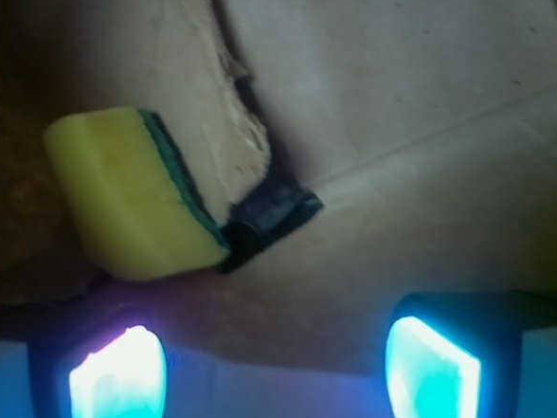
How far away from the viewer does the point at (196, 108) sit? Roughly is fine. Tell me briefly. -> 11 cm from the camera.
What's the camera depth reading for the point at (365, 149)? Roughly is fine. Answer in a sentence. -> The camera is 10 cm from the point at (365, 149).
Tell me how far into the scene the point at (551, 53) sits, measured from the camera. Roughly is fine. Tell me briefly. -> 8 cm from the camera.
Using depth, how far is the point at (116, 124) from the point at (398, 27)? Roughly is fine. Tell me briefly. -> Looks like 9 cm.
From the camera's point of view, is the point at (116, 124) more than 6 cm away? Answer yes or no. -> yes
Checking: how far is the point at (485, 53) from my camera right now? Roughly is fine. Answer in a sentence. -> It's roughly 9 cm from the lens.
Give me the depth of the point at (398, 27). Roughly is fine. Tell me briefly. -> Close to 9 cm.
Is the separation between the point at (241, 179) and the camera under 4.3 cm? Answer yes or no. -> no
